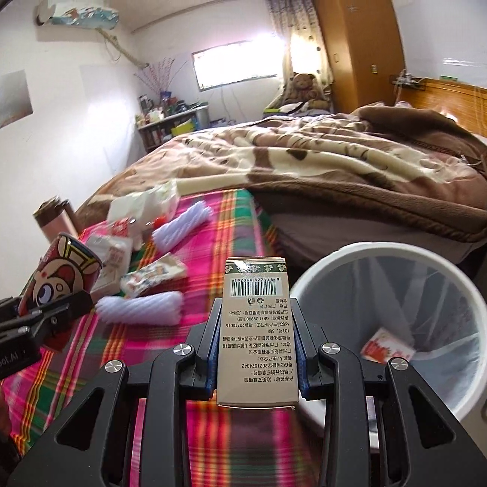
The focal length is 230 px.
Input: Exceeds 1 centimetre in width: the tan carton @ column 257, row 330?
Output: yes
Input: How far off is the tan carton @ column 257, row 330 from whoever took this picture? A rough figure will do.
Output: approximately 0.09 metres
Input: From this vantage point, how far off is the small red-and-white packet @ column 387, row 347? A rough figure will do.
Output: approximately 0.27 metres
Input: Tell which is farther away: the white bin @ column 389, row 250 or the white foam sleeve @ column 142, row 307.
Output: the white bin
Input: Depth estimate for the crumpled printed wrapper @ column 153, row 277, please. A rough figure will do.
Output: approximately 0.26 metres
